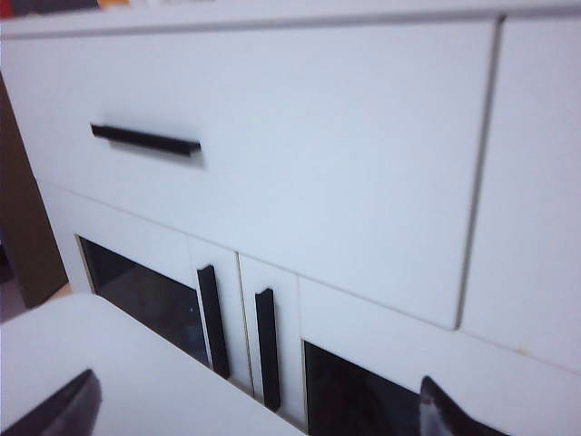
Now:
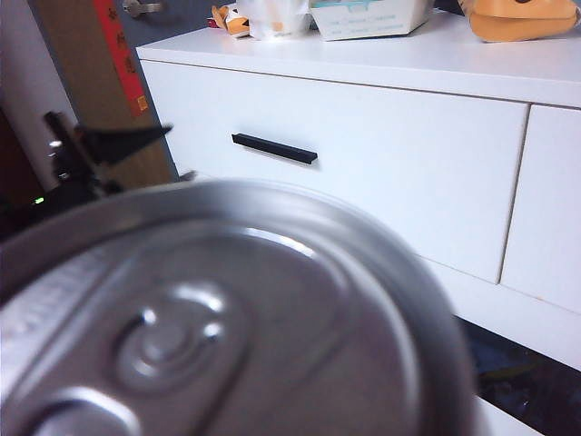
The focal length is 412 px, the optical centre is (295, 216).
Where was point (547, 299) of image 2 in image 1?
[534, 352]
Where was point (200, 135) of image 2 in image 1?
[56, 137]
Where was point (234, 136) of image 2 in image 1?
[94, 127]
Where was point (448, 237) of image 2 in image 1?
[381, 258]
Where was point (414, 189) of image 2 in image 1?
[329, 184]
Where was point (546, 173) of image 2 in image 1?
[531, 132]
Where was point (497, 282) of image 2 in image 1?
[456, 328]
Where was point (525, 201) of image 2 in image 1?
[496, 186]
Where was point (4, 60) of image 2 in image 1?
out of view
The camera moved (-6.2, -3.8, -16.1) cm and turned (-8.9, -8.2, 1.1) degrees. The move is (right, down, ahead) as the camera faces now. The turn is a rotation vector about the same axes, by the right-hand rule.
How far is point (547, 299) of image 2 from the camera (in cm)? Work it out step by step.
Match in image 1: (534, 352)
Lens distortion: small
Without the rotation = (534, 352) rotated by (8.9, 8.2, -1.1) degrees = (611, 288)
Disparity in x = 611 − 547 = 64 px
Pixels from centre = 611 − 295 = 316 px
Depth = (focal length × move right − pixels from centre × move ahead) / disparity = (412 × (-6.2) − 316 × (-16.1)) / 64 = (-2554.4 − (-5087.6)) / 64 = 2533.2 / 64 = 39.6 cm
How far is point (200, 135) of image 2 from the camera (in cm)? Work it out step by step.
Match in image 1: (56, 137)
Lens distortion: small
Without the rotation = (56, 137) rotated by (8.9, 8.2, -1.1) degrees = (120, 80)
Disparity in x = 120 − 200 = -80 px
Pixels from centre = 120 − 295 = -175 px
Depth = (focal length × move right − pixels from centre × move ahead) / disparity = (412 × (-6.2) − (-175) × (-16.1)) / (-80) = (-2554.4 − 2817.5) / (-80) = -5371.9 / (-80) = 67.1 cm
